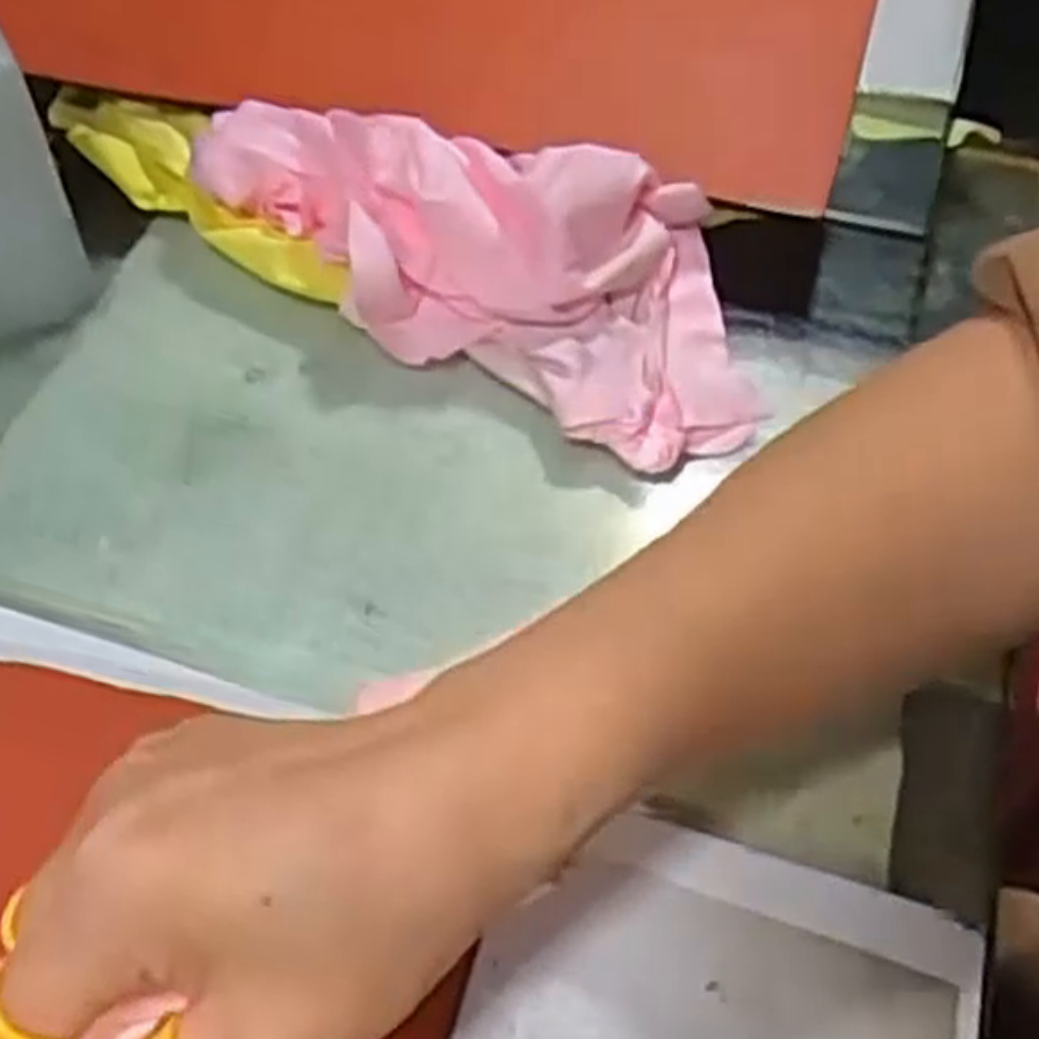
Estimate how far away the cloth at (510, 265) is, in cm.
45.6
